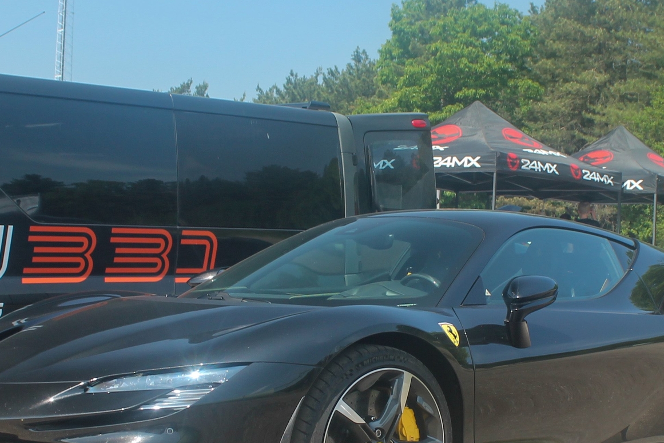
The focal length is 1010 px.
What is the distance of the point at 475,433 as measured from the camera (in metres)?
3.55

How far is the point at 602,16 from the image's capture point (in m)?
53.8

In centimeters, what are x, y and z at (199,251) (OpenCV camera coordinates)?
(-86, 20, 661)

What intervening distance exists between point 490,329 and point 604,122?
4730 cm

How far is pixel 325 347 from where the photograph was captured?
3.21 meters

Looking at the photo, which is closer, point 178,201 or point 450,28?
point 178,201

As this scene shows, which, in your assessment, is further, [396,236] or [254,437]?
[396,236]

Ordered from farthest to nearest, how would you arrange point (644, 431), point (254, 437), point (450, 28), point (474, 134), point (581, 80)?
point (450, 28) > point (581, 80) > point (474, 134) > point (644, 431) > point (254, 437)

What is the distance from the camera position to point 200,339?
10.5 feet

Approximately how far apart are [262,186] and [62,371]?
401 centimetres

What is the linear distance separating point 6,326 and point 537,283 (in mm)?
2000

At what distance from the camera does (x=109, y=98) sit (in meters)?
6.44

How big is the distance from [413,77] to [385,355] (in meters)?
56.4

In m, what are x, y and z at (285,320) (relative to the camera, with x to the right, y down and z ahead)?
(-0.15, 0.33, 3.32)

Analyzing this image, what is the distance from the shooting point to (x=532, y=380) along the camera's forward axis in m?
3.72

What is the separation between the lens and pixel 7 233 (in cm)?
580

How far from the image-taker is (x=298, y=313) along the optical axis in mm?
3382

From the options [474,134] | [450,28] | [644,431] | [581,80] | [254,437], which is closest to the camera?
[254,437]

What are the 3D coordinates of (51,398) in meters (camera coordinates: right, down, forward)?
(-0.84, 0.53, 3.03)

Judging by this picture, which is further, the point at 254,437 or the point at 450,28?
the point at 450,28

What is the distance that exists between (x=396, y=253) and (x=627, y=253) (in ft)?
3.94

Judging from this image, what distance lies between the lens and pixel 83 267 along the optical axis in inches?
240

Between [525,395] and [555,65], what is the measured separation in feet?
170
